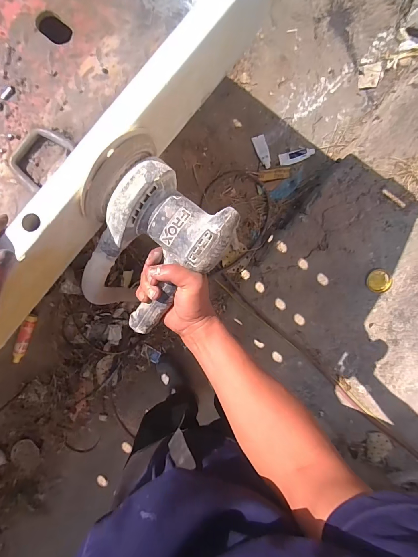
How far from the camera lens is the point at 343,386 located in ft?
4.163

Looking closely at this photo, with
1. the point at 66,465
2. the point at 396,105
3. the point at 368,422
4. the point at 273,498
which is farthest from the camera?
the point at 66,465

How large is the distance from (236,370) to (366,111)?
1.441 meters

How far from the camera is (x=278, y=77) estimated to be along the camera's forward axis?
1.319 metres

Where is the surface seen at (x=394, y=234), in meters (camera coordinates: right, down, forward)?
(0.727, -0.173, 1.155)

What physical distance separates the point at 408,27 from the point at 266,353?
1.548 meters

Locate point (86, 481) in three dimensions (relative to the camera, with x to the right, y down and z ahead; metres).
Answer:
(-0.585, 0.969, 1.405)

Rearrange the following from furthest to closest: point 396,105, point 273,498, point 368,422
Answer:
point 368,422, point 396,105, point 273,498

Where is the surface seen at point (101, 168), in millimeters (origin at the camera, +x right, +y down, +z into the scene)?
(-128, -130, 349)

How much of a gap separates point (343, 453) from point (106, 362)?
1158 mm

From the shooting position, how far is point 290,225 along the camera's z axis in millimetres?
1245

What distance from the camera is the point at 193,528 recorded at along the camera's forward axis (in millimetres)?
247

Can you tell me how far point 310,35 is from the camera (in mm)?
1296

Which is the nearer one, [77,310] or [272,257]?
[272,257]

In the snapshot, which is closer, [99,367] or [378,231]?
[378,231]

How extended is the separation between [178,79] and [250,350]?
1.128m

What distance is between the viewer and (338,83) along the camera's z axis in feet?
4.279

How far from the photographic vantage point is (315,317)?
4.134 feet

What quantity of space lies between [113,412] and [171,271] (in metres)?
1.232

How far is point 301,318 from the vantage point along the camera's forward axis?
126.5cm

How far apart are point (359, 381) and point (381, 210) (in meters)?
0.717

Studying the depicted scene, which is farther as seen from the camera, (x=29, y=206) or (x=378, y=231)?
(x=378, y=231)

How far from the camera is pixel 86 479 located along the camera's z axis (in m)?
1.408
